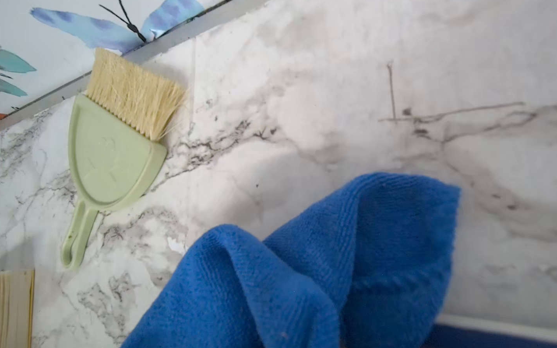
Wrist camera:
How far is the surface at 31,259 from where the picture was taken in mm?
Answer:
Around 263 mm.
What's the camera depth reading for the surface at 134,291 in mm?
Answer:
It's 179 mm away.
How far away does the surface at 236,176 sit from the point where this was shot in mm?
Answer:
The depth is 150 mm.
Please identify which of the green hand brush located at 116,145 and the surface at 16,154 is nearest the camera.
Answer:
That would be the green hand brush located at 116,145.
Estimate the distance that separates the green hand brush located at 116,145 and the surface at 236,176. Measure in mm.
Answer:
110 mm
